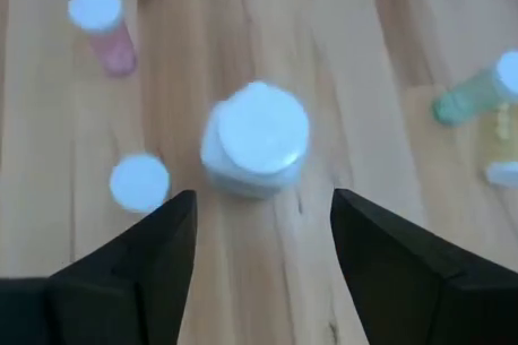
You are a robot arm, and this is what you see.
State the gripper-frame displacement from the fingertips to the white bottle at column 256, row 141. Give it in cm. Return JSON. Count right and down and forward as positive.
=> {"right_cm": 0.0, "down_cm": -0.3, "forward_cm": 4.8}
